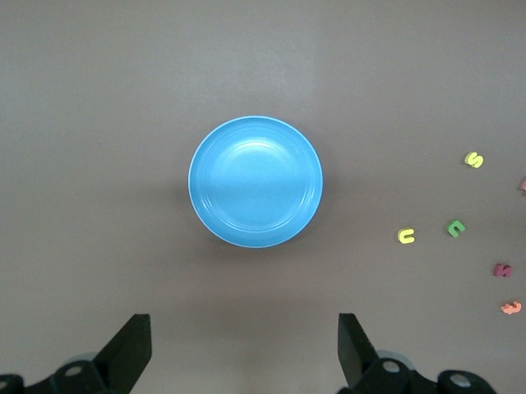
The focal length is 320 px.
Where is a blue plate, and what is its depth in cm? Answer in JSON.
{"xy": [256, 180], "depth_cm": 48.1}
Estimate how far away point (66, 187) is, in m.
0.475
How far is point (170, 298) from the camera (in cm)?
52.3
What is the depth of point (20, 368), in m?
0.537
